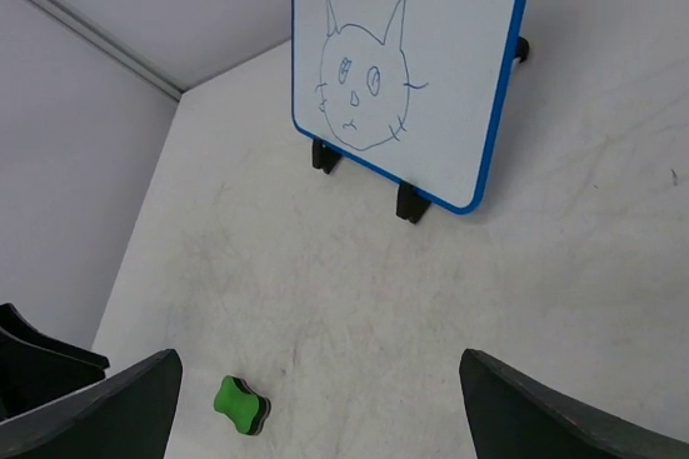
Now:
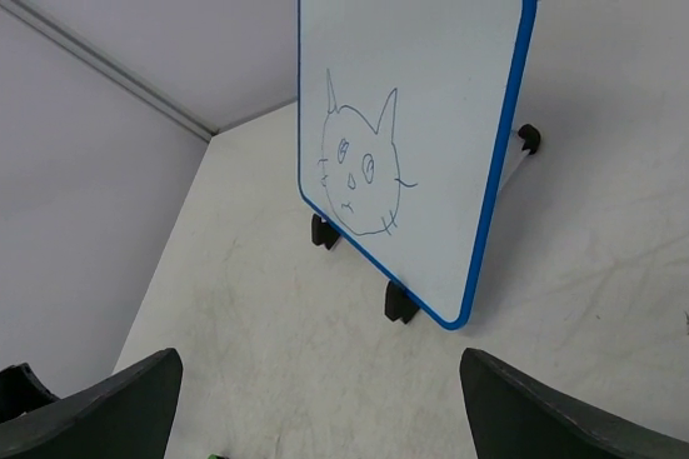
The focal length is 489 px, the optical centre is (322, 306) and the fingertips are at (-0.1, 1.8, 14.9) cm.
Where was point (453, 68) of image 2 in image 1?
out of view
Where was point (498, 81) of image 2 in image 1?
out of view
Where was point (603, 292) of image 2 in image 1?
[598, 165]
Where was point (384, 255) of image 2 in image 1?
[391, 162]
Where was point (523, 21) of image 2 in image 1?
out of view
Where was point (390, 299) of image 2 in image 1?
[401, 200]
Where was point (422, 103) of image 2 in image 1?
[433, 3]
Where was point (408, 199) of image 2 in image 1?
[418, 101]
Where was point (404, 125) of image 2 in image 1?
[414, 28]
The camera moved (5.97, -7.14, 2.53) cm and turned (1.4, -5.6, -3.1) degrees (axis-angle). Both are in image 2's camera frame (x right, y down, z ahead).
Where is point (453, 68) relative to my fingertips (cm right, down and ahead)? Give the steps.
Match in image 1: out of view, so can't triangulate
Estimated depth ≈ 28.2 cm
Right of the camera ≈ 7.6 cm
Down from the camera ≈ -13.9 cm
Offset = (right, down, depth) − fingertips = (7.6, -13.9, 28.2) − (-0.1, 1.8, 14.9) = (7.7, -15.7, 13.3) cm
Between the fingers? no
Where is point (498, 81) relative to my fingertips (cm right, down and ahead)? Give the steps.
Match in image 1: out of view, so can't triangulate
Estimated depth ≈ 25.2 cm
Right of the camera = (x − centre x) × depth ÷ focal length = (498 − 322) × 25.2 ÷ 489 = 9.1 cm
Down from the camera = (y − centre y) × depth ÷ focal length = (81 − 306) × 25.2 ÷ 489 = -11.6 cm
Offset = (right, down, depth) − fingertips = (9.1, -11.6, 25.2) − (-0.1, 1.8, 14.9) = (9.2, -13.4, 10.3) cm
Between the fingers? no
